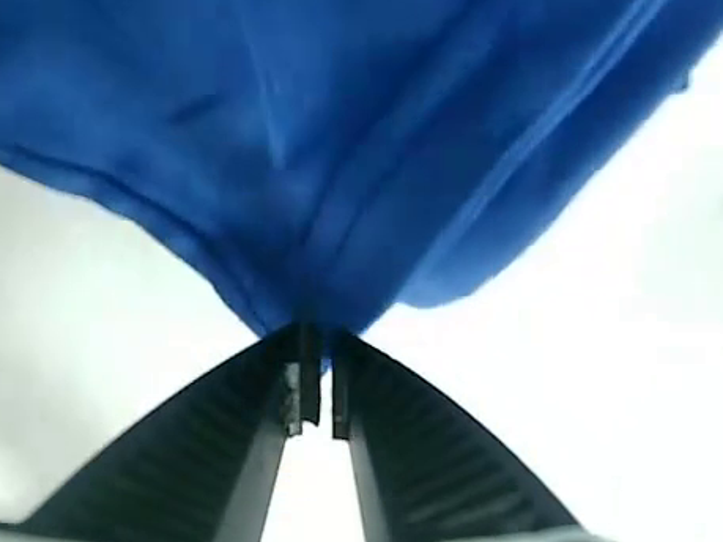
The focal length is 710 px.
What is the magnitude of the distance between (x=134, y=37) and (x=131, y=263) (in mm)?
60

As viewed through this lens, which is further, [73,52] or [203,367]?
[203,367]

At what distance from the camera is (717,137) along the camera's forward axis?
0.128 meters

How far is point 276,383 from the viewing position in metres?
0.116

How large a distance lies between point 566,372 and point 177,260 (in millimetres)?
95

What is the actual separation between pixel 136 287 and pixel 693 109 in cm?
12.7

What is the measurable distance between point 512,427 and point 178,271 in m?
0.093

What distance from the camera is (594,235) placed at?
0.145 meters

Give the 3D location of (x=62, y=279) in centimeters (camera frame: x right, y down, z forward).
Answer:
(-7.3, 0.2, 17.3)

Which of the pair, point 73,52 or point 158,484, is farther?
point 73,52

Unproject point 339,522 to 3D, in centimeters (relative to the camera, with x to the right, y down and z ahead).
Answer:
(-0.7, 7.8, 22.4)

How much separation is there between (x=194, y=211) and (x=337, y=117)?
0.036 meters

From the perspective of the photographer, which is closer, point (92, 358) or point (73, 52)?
point (73, 52)

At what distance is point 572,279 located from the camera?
153 millimetres

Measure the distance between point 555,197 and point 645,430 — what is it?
7.8cm

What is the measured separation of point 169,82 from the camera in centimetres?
13.0

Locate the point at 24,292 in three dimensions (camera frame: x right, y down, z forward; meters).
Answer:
(-0.084, 0.005, 0.178)

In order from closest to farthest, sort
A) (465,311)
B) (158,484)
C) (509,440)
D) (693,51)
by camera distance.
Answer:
(158,484) < (693,51) < (465,311) < (509,440)

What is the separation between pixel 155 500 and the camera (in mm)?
88

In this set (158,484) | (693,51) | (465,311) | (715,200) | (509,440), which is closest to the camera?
(158,484)

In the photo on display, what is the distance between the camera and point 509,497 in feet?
0.295

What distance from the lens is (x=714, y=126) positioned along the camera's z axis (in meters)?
0.127

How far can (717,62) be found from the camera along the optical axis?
4.71 inches
